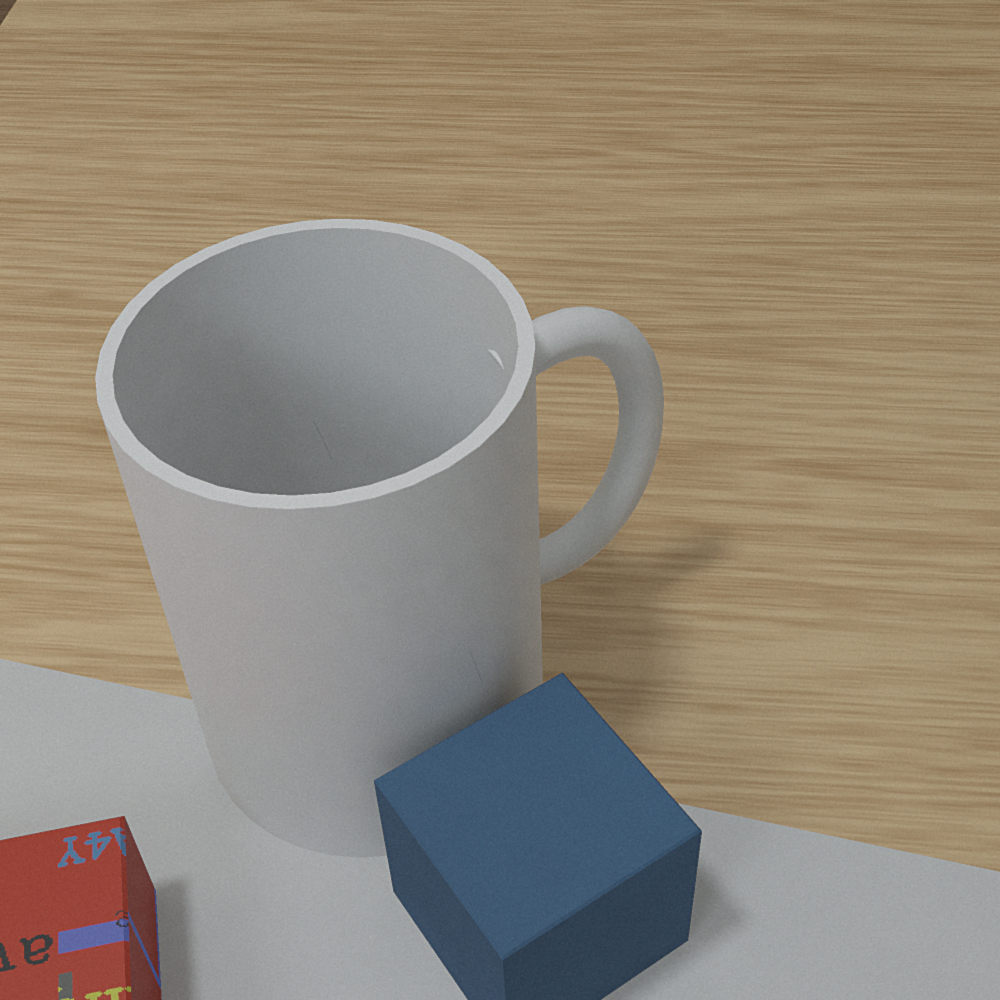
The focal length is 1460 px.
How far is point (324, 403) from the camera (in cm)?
32.0
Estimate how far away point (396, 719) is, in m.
0.281
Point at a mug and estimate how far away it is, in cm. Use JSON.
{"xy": [366, 576], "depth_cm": 24.9}
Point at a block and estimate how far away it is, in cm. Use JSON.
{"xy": [539, 852], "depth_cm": 26.5}
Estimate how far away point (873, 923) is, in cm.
30.1
